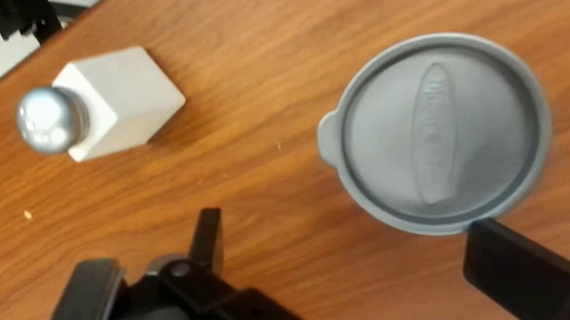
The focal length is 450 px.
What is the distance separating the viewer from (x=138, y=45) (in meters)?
0.24

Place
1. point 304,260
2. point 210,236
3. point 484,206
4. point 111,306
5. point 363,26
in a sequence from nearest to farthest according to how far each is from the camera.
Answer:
point 111,306 < point 210,236 < point 484,206 < point 363,26 < point 304,260

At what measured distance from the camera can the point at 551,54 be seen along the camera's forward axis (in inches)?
7.70

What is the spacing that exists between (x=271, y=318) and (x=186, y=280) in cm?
2.9

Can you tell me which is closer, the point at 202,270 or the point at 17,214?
the point at 202,270

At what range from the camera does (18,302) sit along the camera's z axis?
307 mm

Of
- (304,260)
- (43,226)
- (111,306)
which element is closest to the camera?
(111,306)

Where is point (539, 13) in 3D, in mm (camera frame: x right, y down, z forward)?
(105, -61, 193)

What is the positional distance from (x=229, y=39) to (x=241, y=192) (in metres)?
0.08

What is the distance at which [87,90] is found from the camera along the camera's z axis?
18.4 cm

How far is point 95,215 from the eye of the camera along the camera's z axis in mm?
274

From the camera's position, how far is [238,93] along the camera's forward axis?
0.23m

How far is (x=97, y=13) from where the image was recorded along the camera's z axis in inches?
9.50

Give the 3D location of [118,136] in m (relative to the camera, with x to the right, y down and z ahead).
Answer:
(-0.075, -0.010, 0.201)

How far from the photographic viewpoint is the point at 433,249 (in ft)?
0.75

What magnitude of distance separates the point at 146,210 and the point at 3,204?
0.11 m

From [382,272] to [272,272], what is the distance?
0.199 feet

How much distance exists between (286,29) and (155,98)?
0.07 meters

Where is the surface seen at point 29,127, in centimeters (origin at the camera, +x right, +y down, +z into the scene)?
(-9.8, -1.3, 17.0)

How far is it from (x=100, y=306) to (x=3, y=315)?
0.28 m

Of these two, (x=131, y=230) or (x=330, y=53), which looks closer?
(x=330, y=53)

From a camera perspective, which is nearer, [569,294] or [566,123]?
[569,294]

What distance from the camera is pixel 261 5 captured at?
8.65 inches
